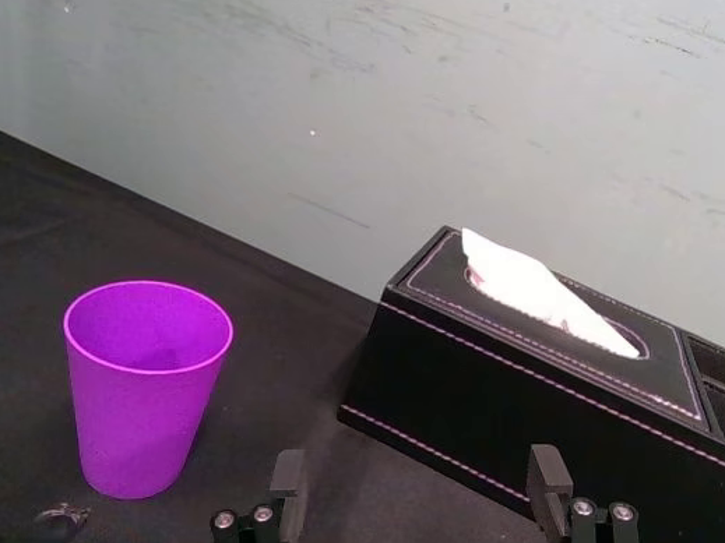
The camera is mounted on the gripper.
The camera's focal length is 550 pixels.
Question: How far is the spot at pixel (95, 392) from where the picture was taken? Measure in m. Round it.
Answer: 0.21 m

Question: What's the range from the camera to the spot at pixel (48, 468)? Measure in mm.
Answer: 244 mm

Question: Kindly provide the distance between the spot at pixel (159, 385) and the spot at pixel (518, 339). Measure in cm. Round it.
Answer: 17 cm

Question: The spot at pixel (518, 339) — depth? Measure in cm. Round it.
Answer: 27 cm

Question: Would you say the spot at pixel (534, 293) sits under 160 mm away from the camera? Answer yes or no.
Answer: no

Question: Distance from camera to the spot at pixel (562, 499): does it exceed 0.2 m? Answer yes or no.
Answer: no

